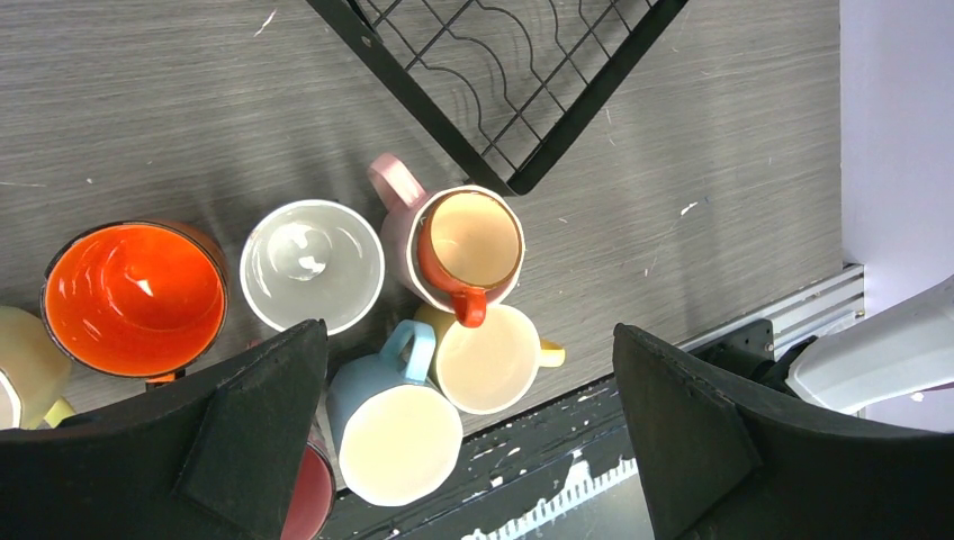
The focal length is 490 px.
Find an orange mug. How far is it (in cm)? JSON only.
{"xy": [134, 295], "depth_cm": 33.0}
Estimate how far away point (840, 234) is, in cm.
67.2
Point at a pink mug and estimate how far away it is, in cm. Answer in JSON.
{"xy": [408, 201], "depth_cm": 30.6}
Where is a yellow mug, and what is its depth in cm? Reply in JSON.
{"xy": [492, 354], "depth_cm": 34.7}
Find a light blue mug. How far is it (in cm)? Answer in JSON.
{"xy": [392, 416], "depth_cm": 30.9}
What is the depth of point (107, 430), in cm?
6.4
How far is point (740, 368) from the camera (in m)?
0.561
